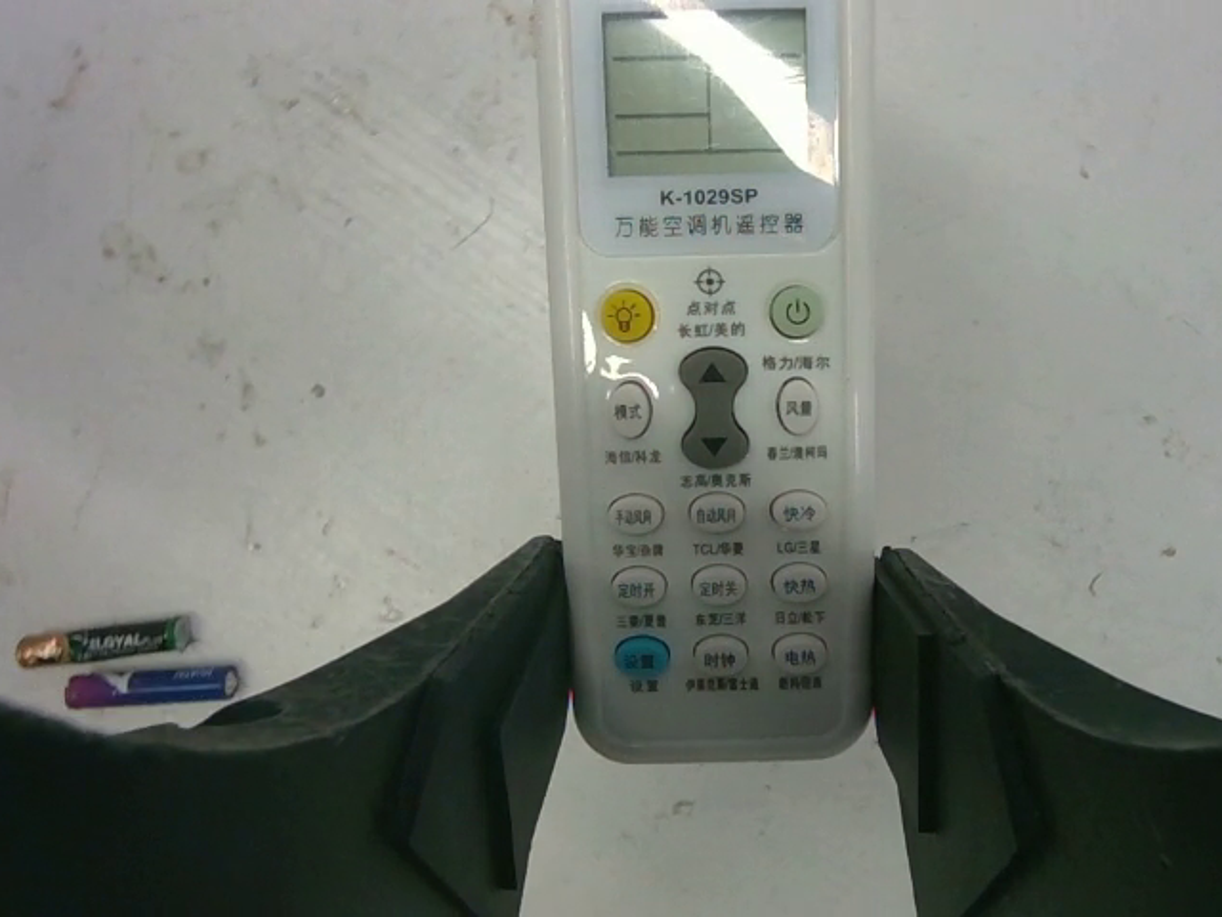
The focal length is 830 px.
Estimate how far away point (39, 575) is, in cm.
24.0
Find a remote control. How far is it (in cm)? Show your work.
Position in the image: (705, 94)
Opposite edges: (555, 381), (872, 379)
Apparent size = √((872 − 555)² + (381 − 379)²) = 317 px
Real size ≈ 4.7 cm
Depth = focal length × real size / apparent size = 830 × 4.7 / 317 = 12.3 cm
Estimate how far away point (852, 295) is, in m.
0.122
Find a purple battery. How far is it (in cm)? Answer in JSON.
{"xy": [161, 686], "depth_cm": 23.7}
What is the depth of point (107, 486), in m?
0.242
